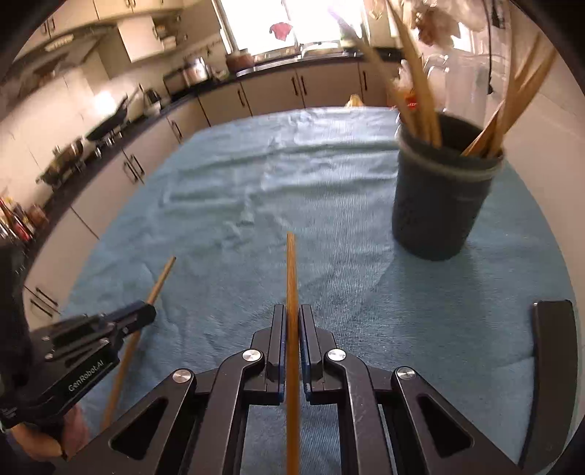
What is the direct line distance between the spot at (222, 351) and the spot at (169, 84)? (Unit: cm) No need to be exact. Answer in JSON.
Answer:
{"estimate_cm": 180}
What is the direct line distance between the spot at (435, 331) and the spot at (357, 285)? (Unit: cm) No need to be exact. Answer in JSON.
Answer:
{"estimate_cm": 7}
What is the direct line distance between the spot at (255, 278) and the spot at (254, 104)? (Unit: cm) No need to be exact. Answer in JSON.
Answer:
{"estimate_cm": 146}
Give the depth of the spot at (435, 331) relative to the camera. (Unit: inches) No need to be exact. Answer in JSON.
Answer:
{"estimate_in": 5}
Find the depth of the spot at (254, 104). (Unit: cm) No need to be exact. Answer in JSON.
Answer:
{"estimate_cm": 123}
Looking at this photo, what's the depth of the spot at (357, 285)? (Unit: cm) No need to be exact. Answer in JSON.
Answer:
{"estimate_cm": 16}
